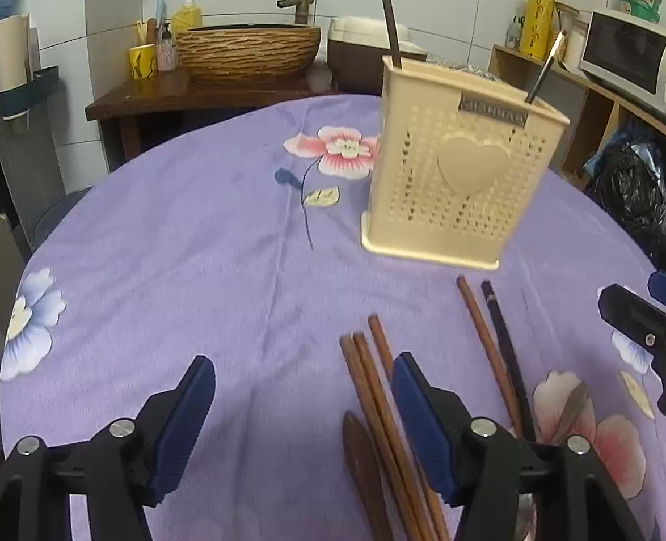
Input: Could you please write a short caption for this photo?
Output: Utensils and holder on a floral tablecloth
Input: Using depth, how far is the beige holder at (462, 173) from the spot at (198, 377) in centimetres? Use a full sentence.
Output: The beige holder at (462, 173) and the spot at (198, 377) sit about 22.0 centimetres from each other.
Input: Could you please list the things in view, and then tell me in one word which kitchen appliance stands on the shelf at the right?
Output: Microwave
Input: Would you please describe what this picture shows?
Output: A gripper's dark fingers reach over a table with a purple floral cloth, where several slim brown and black utensils lie in front of a cream perforated holder, with a woven basin and a microwave in the background.
Input: Is the beige holder at (462, 173) less than 30 centimetres out from the lens? Return a boolean.
Output: true
Input: How far do you reckon the wooden-handled utensil at (367, 490) is from the purple tablecloth at (189, 252) in centimetres? Use a full sentence.
Output: The segment joining the wooden-handled utensil at (367, 490) and the purple tablecloth at (189, 252) has a length of 21.8 centimetres.
Input: Would the wooden-handled utensil at (367, 490) be farther from the viewpoint than the purple tablecloth at (189, 252)? Return a boolean.
Output: false
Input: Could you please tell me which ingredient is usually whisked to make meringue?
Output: Egg whites, with sugar
